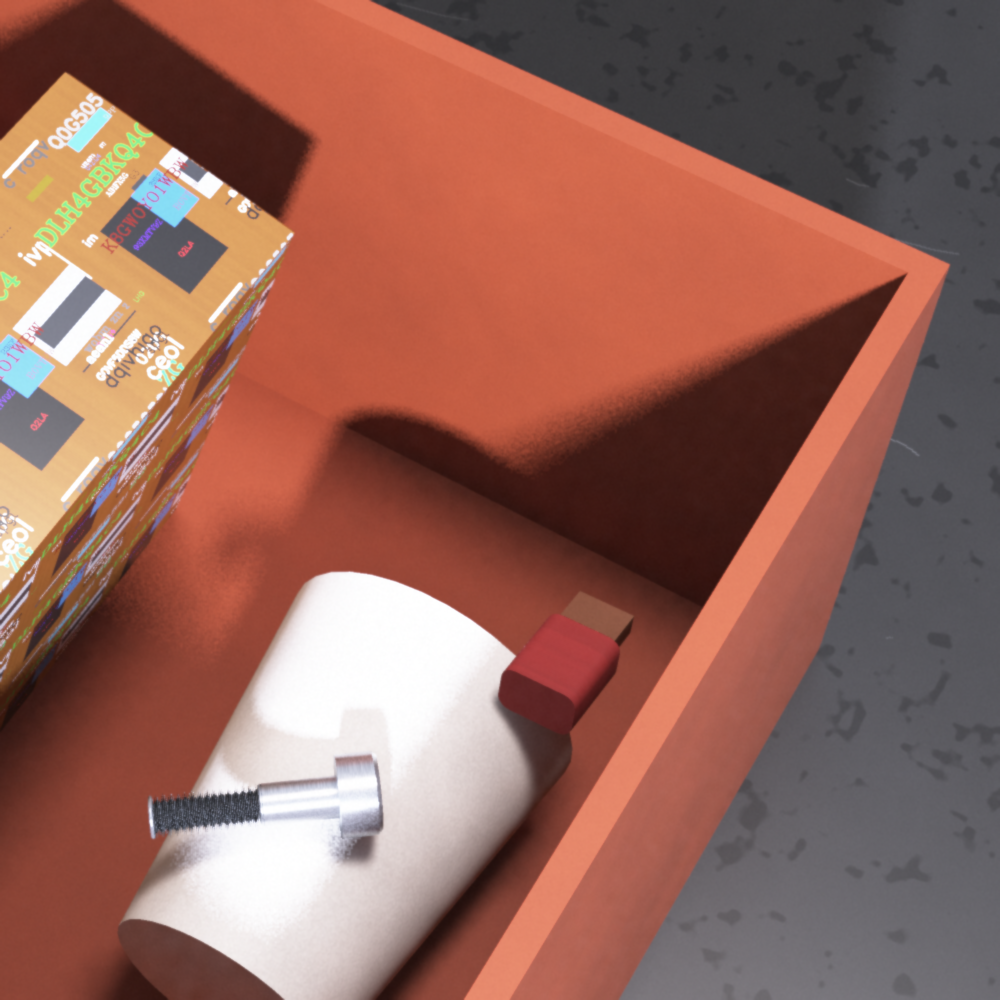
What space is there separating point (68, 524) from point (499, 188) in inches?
5.42

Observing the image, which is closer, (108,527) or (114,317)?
(114,317)

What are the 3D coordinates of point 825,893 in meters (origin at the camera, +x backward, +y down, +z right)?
(-0.613, 0.103, 0.085)

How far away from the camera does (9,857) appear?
602 mm

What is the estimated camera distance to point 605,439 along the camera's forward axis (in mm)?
618

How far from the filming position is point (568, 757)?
1.901ft

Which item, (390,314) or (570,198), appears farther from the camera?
(390,314)

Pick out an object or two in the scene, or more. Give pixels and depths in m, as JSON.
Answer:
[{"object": "plug", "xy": [566, 664], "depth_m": 0.546}]

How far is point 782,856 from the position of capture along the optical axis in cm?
61.8

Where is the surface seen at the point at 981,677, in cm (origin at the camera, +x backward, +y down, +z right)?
(-65.1, 5.0, 13.4)

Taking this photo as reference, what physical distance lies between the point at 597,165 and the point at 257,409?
0.182 m

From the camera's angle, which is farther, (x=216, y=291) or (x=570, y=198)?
(x=570, y=198)

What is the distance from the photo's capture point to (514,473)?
2.145ft

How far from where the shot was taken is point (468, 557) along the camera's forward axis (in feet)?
2.166

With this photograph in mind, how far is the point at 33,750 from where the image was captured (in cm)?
62.0

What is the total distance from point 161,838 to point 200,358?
0.492 ft

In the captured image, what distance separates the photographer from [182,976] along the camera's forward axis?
0.547 meters

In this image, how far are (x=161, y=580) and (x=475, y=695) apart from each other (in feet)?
0.443
